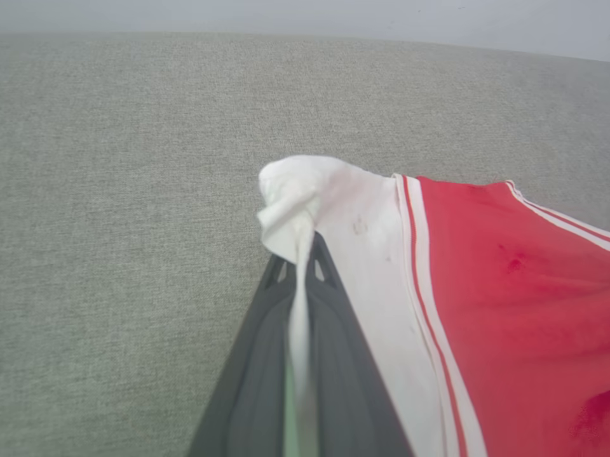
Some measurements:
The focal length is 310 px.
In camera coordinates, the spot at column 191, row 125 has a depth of 22cm.
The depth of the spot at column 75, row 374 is 14cm.
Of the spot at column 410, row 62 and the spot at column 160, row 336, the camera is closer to the spot at column 160, row 336.
